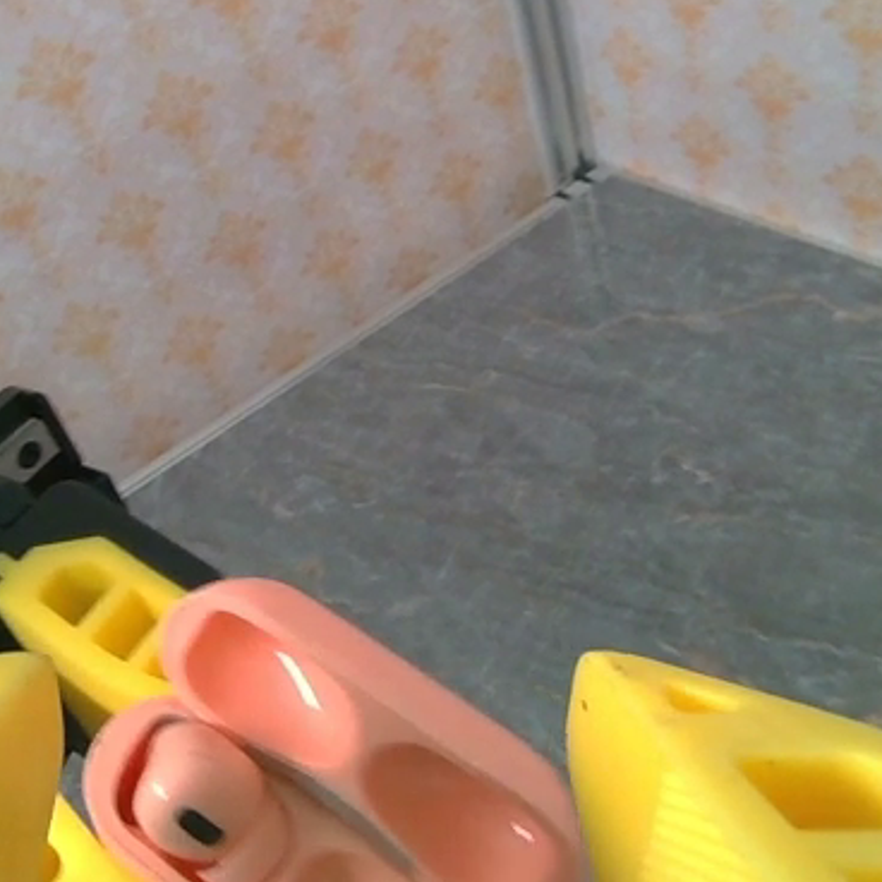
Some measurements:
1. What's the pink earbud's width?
roughly 2.1 cm
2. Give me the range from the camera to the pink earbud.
roughly 11.3 cm
